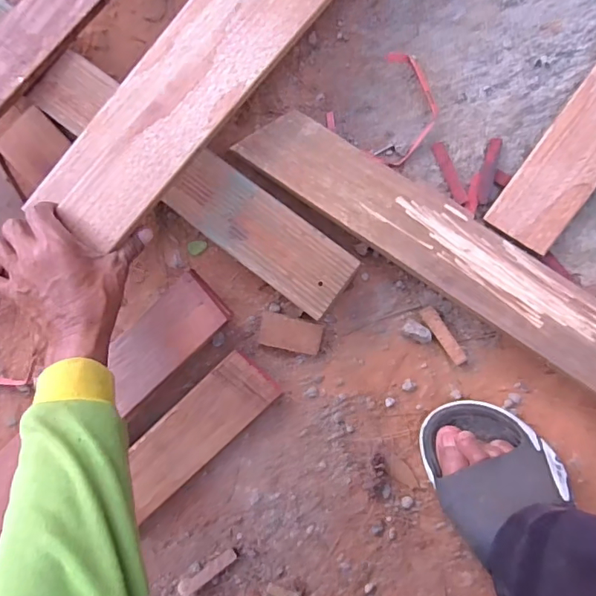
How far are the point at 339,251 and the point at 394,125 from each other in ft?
0.482

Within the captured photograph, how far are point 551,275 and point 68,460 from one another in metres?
0.401

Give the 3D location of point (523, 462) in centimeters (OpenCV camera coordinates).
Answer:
(20.3, 14.9, 43.6)

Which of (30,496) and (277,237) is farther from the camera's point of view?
(277,237)

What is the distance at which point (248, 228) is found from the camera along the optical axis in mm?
463

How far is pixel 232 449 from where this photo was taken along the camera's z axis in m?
0.502

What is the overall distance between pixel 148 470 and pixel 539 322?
398 millimetres

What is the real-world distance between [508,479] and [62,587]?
35.7 centimetres

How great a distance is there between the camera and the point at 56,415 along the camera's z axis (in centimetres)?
32.0

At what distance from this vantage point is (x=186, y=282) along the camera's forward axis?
1.540 ft

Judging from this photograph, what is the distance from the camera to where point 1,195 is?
1.788 ft

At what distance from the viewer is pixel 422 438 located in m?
0.475

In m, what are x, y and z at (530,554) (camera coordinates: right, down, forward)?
(0.177, 0.195, 0.368)

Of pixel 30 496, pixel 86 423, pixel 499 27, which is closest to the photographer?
pixel 30 496

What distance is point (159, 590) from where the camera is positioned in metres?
0.518

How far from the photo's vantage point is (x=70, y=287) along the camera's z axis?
1.245 feet

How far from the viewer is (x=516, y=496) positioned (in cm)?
42.3

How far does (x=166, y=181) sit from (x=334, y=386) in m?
0.258

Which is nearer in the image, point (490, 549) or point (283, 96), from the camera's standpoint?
point (490, 549)

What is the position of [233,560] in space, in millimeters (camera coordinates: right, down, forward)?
(-67, 275, 505)

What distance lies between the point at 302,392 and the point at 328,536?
15.2cm

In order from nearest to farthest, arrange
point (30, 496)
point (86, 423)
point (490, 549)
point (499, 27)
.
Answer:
1. point (30, 496)
2. point (86, 423)
3. point (490, 549)
4. point (499, 27)

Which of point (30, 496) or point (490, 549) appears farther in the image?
point (490, 549)
